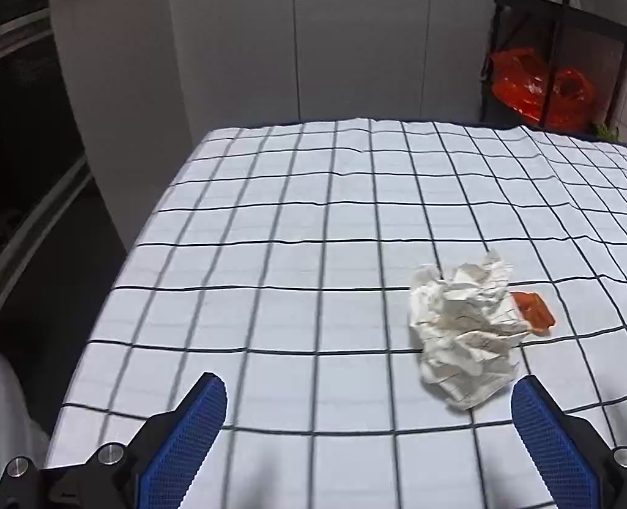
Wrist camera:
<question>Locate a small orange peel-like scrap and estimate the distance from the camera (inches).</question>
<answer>(534, 311), 7.2 in</answer>
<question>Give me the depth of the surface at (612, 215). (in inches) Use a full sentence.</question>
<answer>The camera is separated from the surface at (612, 215) by 10.6 in.</answer>
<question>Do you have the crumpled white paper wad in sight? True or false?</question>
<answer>True.</answer>
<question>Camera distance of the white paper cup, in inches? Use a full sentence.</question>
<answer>I can't spot any white paper cup.</answer>
